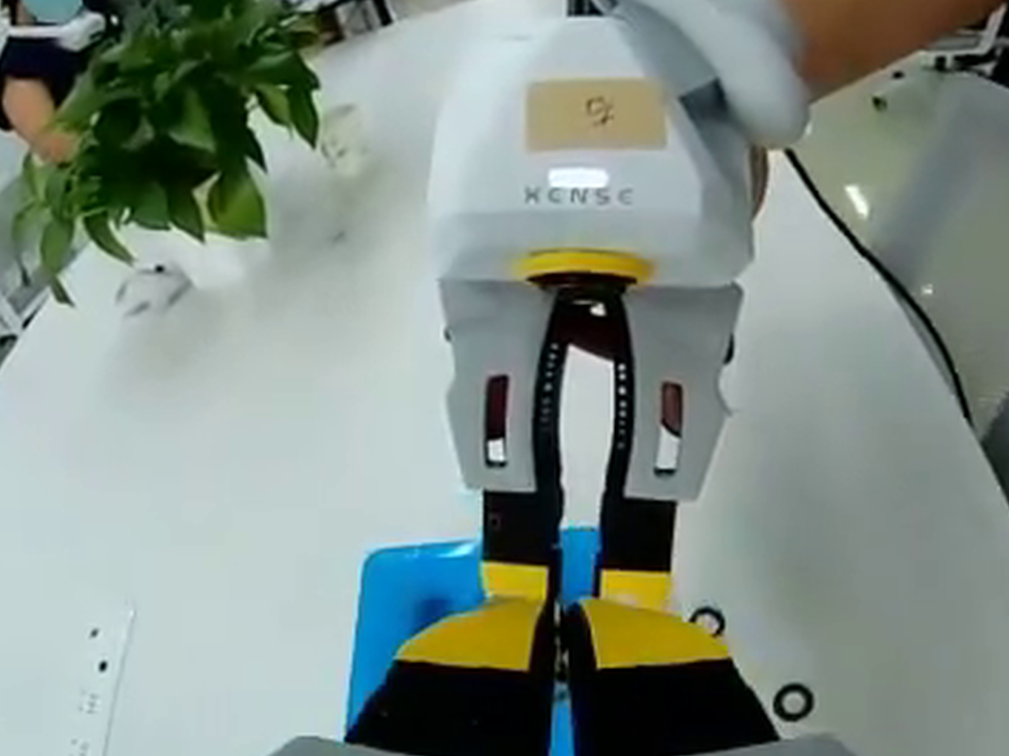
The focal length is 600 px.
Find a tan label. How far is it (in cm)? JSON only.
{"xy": [618, 115], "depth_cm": 10.2}
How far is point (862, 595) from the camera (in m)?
0.248
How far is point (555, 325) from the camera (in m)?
0.171
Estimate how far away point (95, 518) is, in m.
0.392
